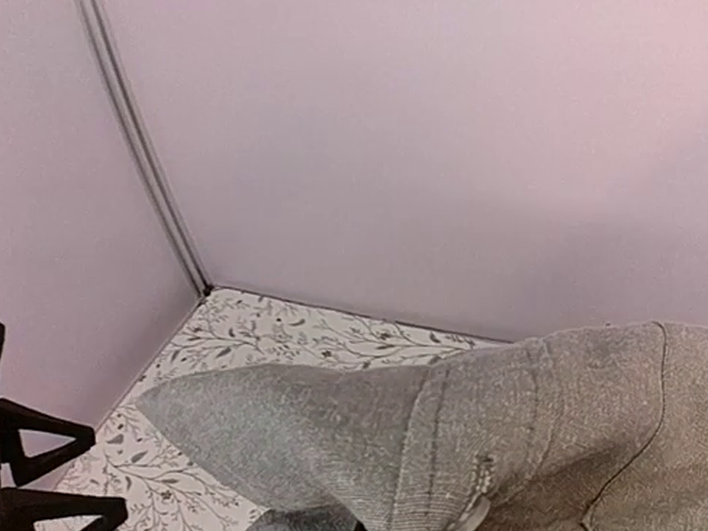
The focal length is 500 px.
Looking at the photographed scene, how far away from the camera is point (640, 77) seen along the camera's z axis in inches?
15.75

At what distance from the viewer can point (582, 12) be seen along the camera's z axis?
38.9cm

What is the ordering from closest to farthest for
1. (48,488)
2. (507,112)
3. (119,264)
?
(507,112)
(48,488)
(119,264)

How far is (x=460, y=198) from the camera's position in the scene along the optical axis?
0.59 meters

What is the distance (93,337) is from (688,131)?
0.89 metres

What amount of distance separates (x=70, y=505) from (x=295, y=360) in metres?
0.54

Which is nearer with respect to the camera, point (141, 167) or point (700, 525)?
point (700, 525)

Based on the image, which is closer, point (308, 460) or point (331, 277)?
point (308, 460)

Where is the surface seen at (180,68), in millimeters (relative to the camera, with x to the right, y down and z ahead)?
(-256, -282, 651)

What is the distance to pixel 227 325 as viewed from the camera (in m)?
0.84

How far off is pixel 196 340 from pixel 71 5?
0.59m

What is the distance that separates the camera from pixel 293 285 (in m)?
0.84

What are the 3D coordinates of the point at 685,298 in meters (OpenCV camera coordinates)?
(0.411, 0.042, 0.519)

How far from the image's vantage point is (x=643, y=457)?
0.13m

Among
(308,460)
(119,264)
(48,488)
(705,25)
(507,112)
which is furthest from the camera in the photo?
(119,264)

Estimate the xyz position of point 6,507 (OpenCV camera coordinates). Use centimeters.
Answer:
(-18.2, 12.2, 19.1)

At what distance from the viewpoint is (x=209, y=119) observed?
690 millimetres

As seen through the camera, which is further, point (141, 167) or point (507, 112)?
point (141, 167)

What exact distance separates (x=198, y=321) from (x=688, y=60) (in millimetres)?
837

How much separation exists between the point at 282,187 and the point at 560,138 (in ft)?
1.30

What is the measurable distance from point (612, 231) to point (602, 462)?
464mm

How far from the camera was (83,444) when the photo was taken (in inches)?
12.57

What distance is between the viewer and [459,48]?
1.544 ft
